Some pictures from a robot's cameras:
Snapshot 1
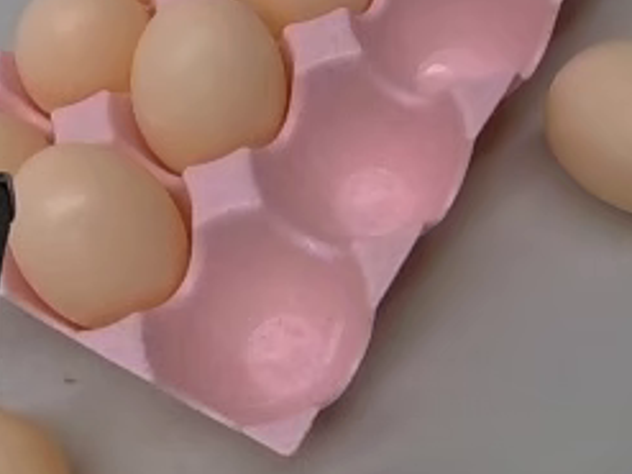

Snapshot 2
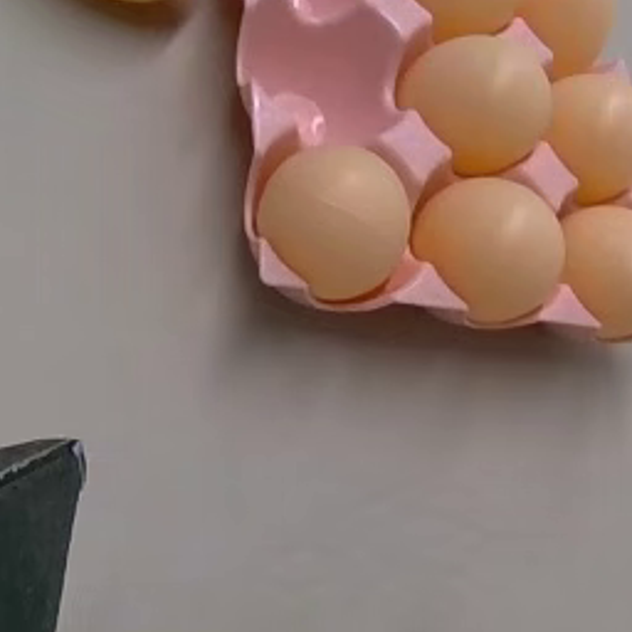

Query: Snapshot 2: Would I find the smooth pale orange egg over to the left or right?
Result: right
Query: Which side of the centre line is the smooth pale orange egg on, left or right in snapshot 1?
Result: left
